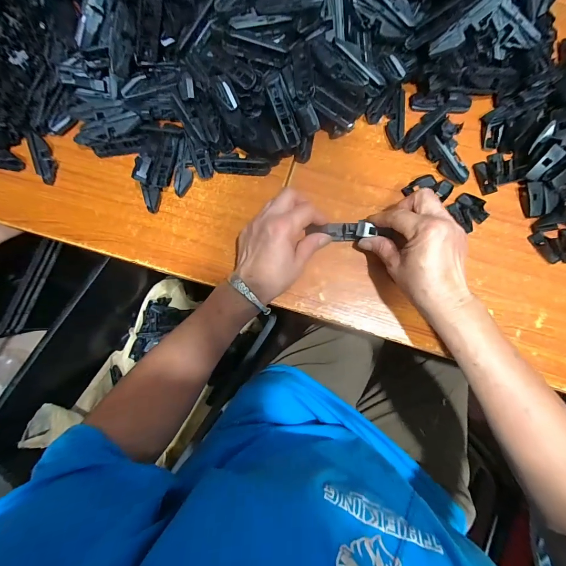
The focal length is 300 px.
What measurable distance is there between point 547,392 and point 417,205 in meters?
0.209

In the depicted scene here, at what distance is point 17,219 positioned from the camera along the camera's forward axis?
416 mm

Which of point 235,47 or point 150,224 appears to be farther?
point 150,224

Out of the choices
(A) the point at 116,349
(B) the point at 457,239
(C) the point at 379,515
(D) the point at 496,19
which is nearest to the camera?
(C) the point at 379,515

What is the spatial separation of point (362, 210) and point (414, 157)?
10.0 centimetres

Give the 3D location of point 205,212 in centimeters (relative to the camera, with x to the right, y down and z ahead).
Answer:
(-10.0, -9.1, 39.1)

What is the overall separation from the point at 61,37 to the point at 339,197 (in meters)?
0.451

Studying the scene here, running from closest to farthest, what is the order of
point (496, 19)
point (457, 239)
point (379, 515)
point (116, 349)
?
point (379, 515)
point (457, 239)
point (496, 19)
point (116, 349)

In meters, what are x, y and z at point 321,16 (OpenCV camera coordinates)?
(0.044, -0.297, 0.336)

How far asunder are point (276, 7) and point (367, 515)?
1.640 feet

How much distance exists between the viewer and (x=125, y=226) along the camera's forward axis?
1.305 feet

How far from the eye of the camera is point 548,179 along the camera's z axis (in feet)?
1.149

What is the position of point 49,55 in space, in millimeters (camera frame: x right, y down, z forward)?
(-322, -314, 424)

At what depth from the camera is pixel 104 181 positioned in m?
0.412

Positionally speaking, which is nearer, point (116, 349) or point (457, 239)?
point (457, 239)

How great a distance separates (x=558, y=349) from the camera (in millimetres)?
342

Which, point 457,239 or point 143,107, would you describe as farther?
point 143,107

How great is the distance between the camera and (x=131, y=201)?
0.402 meters

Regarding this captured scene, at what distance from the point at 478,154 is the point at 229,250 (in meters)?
0.340

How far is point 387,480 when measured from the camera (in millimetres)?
301

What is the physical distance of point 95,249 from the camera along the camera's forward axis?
397 mm

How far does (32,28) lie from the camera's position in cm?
43.1

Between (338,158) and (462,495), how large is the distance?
508 millimetres
